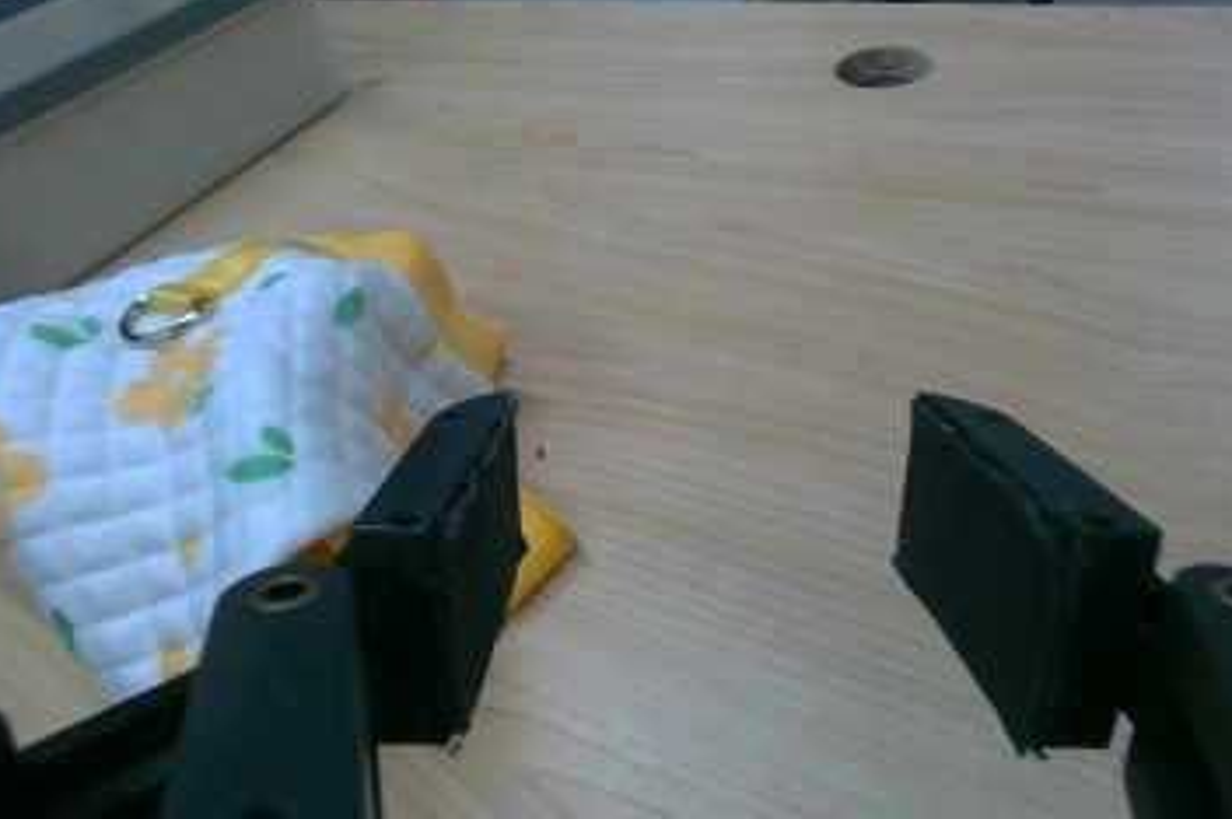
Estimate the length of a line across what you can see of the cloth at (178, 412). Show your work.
Physical size ≈ 12.2 cm
Opposite edges: (13, 569), (367, 235)
Apparent size = sqrt((367 - 13)^2 + (569 - 235)^2) = 487 px
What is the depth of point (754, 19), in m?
0.47
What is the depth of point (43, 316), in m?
0.19
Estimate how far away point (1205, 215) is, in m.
0.28
